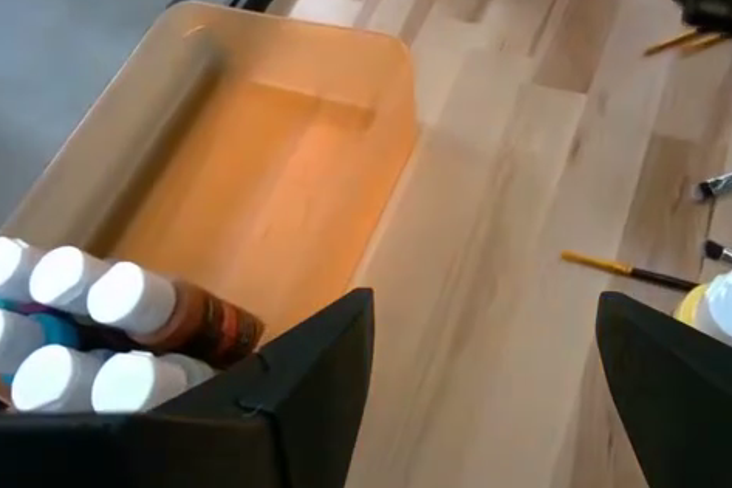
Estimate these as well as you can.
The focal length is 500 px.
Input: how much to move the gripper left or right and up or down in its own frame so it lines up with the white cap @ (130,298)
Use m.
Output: left 0.139 / down 0.040
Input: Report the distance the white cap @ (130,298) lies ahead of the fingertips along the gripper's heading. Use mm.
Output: 88
